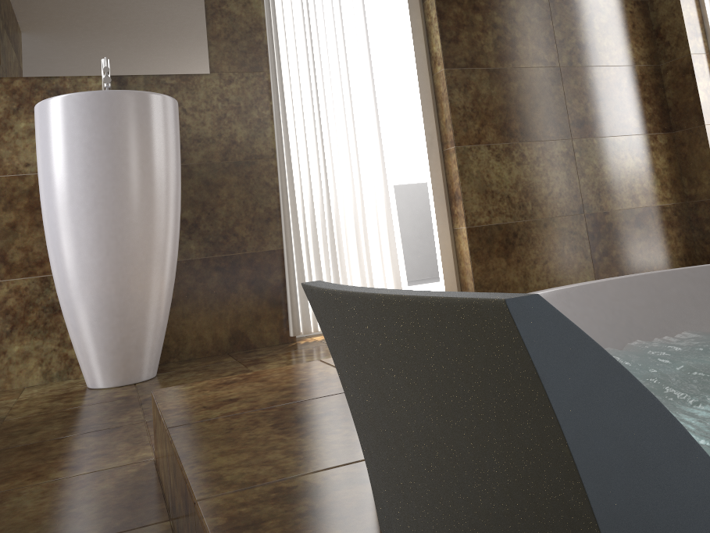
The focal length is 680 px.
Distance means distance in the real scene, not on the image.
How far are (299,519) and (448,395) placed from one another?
34 centimetres

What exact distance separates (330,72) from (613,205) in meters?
1.53

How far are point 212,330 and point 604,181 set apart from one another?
76.2 inches

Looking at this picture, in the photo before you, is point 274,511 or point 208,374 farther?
point 208,374

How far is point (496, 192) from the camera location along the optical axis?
3019 millimetres

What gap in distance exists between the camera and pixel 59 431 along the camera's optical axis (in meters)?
1.69

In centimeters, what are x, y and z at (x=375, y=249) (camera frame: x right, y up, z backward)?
(8, 7, -281)

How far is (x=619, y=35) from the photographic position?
328 cm

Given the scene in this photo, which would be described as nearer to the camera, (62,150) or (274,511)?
(274,511)

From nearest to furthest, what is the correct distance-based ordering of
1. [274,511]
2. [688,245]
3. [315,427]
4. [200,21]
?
[274,511]
[315,427]
[200,21]
[688,245]

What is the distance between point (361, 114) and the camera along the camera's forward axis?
2765 millimetres

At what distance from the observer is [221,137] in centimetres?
260

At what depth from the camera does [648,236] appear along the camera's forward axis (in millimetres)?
3305

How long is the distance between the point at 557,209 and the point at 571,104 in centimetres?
52

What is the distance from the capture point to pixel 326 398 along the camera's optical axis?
3.69 feet

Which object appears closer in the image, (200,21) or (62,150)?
(62,150)

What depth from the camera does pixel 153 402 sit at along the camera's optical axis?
1.32m

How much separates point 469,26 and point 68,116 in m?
1.83

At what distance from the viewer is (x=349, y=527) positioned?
633 millimetres

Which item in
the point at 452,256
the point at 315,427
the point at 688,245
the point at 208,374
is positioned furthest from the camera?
the point at 688,245

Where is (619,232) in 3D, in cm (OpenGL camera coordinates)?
(126, 16, -324)

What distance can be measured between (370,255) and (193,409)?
169 centimetres

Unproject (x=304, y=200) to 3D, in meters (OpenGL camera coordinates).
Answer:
(-0.20, 0.26, -2.70)
